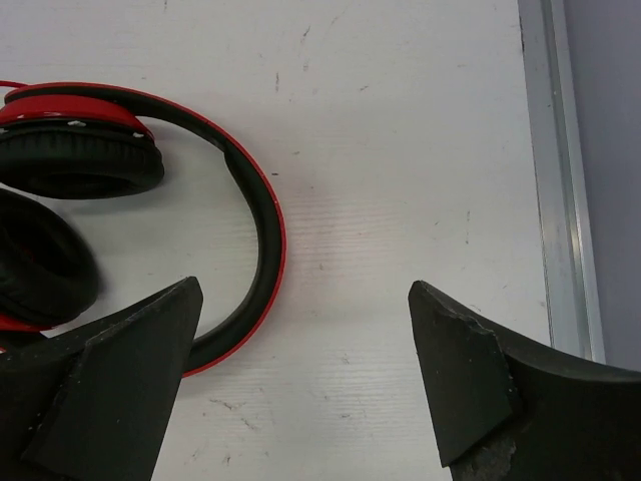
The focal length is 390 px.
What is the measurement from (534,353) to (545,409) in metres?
0.03

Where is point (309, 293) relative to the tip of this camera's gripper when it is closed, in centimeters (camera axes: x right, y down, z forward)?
(-0.1, 1.6, 12.3)

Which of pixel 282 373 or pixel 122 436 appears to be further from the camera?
pixel 282 373

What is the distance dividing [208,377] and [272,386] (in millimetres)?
44

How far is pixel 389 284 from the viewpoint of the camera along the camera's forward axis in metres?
0.28

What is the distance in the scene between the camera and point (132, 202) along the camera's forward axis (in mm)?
274

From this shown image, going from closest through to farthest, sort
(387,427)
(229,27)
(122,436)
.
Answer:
(122,436)
(387,427)
(229,27)

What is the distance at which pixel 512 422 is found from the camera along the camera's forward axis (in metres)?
0.07

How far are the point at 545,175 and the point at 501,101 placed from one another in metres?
0.06

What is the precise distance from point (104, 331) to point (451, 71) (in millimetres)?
291

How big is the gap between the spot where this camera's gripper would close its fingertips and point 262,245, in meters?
0.11

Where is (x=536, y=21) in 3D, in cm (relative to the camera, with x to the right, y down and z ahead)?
(17.2, -17.9, 30.9)

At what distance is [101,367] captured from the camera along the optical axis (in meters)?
0.08

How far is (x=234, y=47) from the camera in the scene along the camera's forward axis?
11.32 inches

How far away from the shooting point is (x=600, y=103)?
0.30 meters

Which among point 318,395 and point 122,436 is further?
point 318,395

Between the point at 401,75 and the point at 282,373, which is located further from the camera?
the point at 401,75

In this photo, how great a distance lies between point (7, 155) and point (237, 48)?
6.59 inches

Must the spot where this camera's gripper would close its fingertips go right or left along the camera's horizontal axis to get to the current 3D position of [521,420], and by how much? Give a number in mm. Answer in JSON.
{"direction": "right", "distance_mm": 43}

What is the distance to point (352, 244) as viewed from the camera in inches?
10.91

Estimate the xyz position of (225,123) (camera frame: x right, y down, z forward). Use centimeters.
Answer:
(-6.8, -8.8, 28.2)

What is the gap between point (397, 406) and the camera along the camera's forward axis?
0.27 m

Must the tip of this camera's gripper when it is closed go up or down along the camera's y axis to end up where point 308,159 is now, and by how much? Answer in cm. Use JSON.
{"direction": "up", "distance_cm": 7.9}

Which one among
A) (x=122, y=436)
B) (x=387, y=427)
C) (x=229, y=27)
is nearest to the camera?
(x=122, y=436)

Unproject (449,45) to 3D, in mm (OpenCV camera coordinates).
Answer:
(97, -152, 294)

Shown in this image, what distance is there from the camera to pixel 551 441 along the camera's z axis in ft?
0.21

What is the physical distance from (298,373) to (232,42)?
24.3 centimetres
